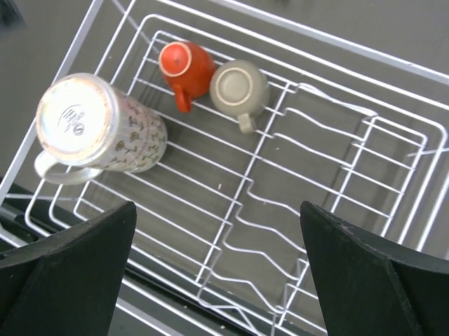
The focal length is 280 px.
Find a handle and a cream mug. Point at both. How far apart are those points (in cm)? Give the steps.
Handle: at (183, 99), depth ≈ 32.7 cm
Cream mug: at (94, 129), depth ≈ 24.2 cm
Offset across the image ≈ 8.2 cm
Depth offset = 32.7 - 24.2 = 8.5 cm
Distance = sqrt(offset across the image^2 + depth offset^2) = sqrt(8.2^2 + 8.5^2) = 11.8 cm
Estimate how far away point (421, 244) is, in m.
0.32
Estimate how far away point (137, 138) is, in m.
0.28
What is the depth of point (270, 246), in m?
0.34
